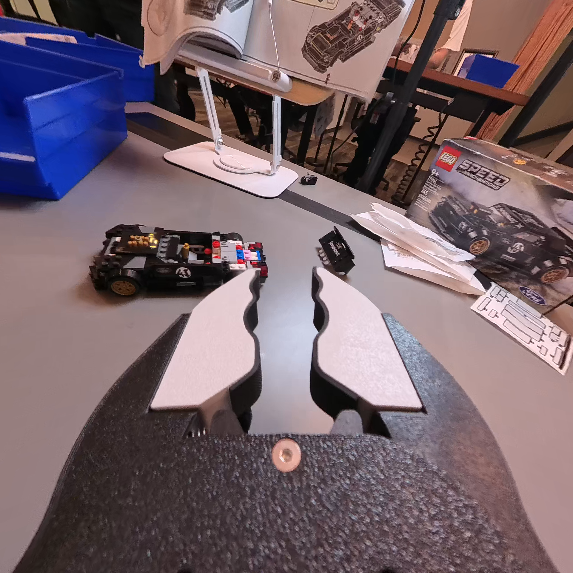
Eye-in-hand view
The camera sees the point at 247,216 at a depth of 35.7 cm.
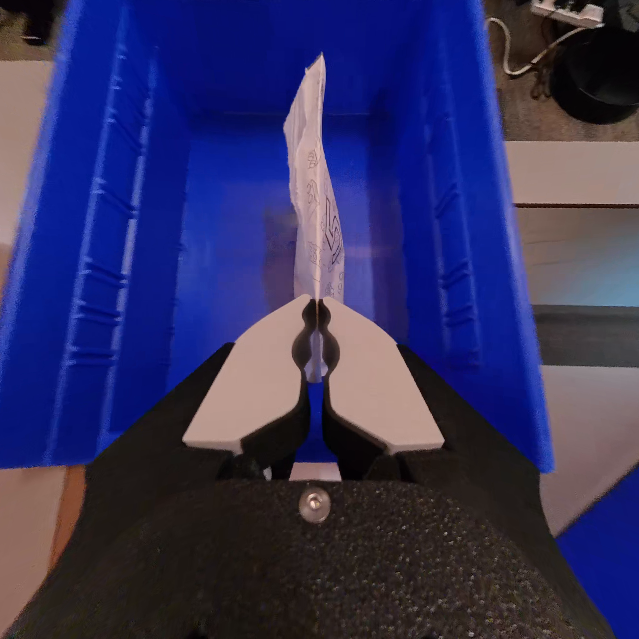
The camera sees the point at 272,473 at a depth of 18.1 cm.
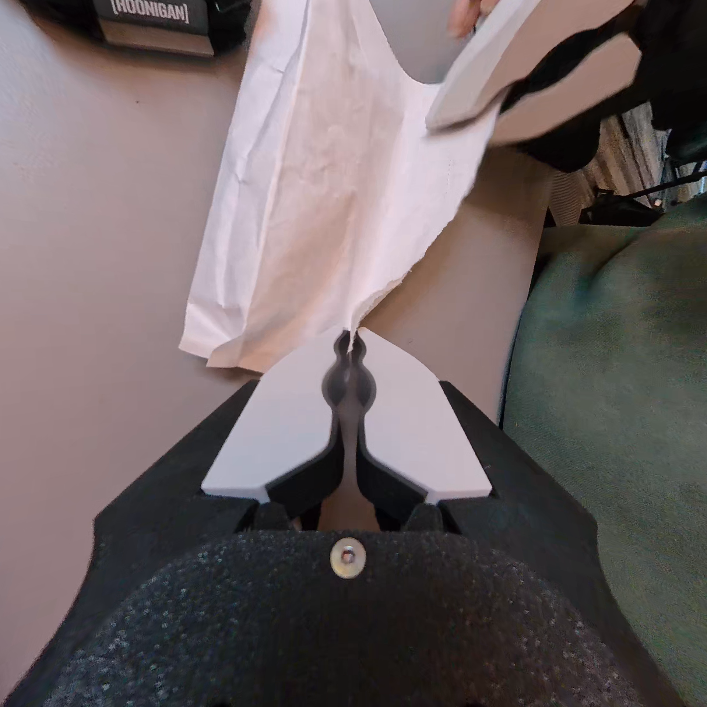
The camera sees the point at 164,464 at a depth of 6.7 cm.
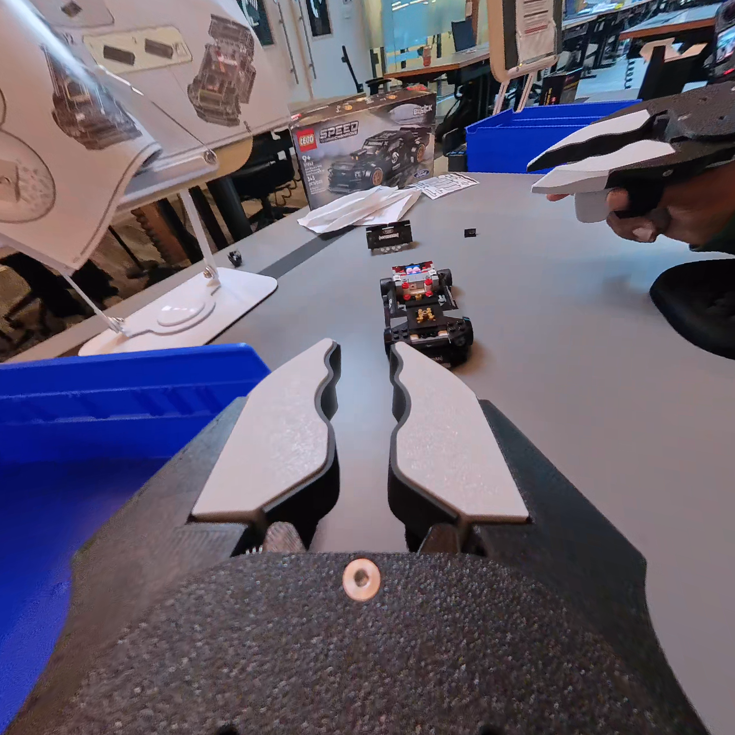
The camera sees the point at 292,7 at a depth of 401.0 cm.
